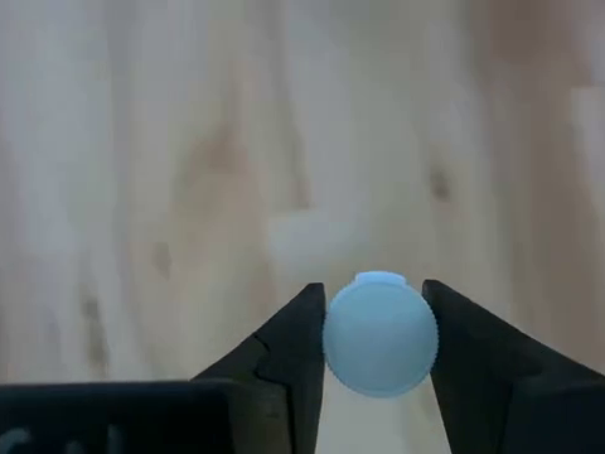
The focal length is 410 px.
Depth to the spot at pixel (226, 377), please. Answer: 6.0 centimetres
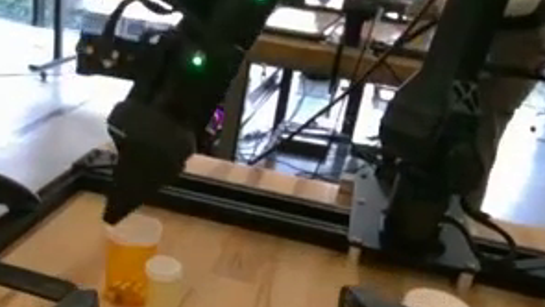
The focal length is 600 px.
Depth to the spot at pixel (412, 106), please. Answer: 59.7 centimetres
